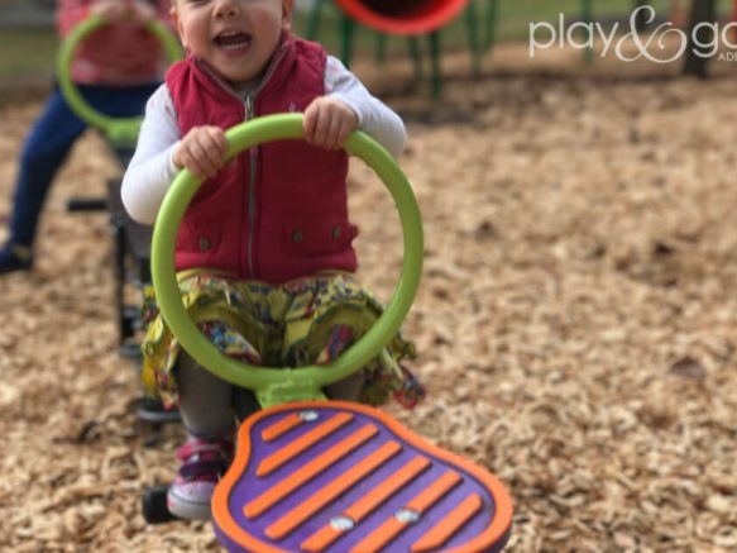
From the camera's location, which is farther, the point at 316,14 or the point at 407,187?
the point at 316,14

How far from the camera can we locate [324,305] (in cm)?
187

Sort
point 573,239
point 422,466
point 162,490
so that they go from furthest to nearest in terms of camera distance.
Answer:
point 573,239, point 162,490, point 422,466

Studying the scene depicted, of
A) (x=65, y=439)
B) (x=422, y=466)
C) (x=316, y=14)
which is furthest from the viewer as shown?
(x=316, y=14)

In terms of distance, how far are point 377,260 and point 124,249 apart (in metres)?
1.20

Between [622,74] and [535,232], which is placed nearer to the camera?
[535,232]

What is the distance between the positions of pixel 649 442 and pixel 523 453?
32cm

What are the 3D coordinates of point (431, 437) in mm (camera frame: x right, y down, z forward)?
(158, 402, 2706)

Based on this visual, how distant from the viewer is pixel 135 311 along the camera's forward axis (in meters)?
3.09

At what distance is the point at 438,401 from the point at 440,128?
3.57 m

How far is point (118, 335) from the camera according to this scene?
134 inches

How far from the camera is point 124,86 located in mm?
3762

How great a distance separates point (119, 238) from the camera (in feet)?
9.80

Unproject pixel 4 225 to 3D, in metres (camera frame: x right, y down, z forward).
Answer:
(-1.59, -0.22, 4.75)

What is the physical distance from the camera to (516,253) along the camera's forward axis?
409 cm

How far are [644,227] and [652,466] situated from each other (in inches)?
74.8

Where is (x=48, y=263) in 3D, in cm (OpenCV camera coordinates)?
(-124, -5, 422)

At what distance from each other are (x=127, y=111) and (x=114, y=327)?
763 millimetres

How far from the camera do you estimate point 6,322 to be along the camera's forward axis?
3601 mm

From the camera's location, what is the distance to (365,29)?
10.6 meters

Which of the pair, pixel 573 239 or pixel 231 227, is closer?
pixel 231 227

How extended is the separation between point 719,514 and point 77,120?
258 centimetres

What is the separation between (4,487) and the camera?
253 cm
